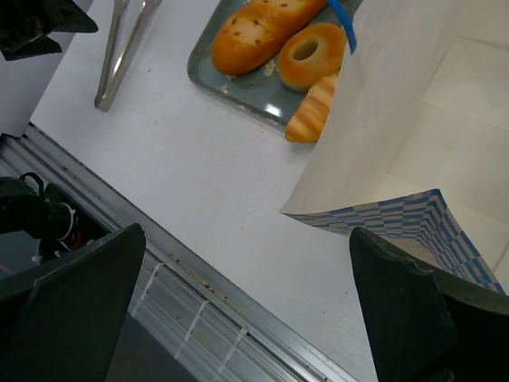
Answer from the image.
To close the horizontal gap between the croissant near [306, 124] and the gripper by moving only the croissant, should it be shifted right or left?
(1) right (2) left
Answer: (2) left
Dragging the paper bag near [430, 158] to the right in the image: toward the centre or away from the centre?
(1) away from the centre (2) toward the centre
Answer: (1) away from the centre
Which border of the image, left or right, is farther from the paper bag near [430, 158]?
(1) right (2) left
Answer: (2) left
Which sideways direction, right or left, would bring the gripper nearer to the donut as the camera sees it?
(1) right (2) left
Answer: (1) right
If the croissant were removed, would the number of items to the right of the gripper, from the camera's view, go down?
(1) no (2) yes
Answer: (2) yes
